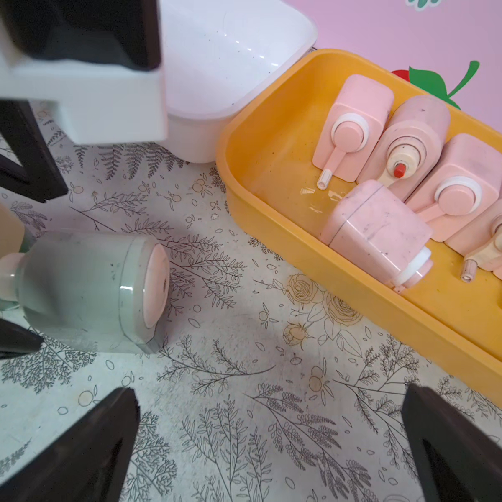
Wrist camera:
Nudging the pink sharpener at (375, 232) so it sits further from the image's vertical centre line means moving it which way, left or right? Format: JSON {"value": "right"}
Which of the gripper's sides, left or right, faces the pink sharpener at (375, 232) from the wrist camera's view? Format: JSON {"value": "right"}
